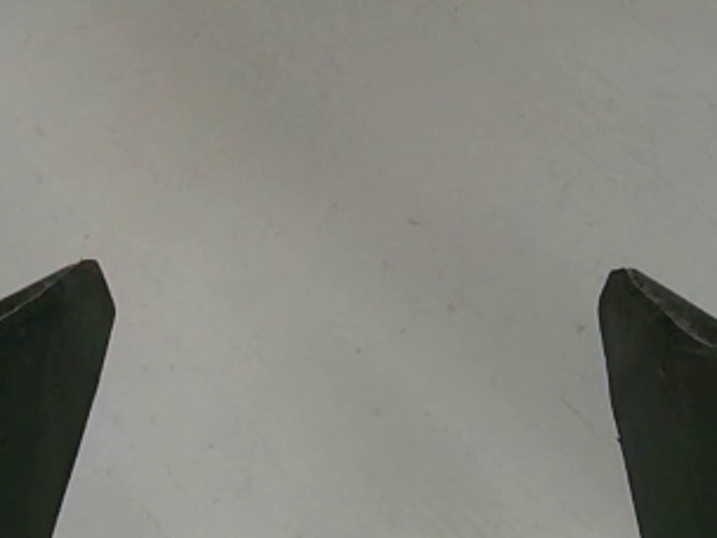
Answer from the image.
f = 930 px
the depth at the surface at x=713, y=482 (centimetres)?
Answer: 10.2 cm
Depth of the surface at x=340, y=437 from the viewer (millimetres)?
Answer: 329 mm
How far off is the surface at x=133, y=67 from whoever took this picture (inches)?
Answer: 16.4 in
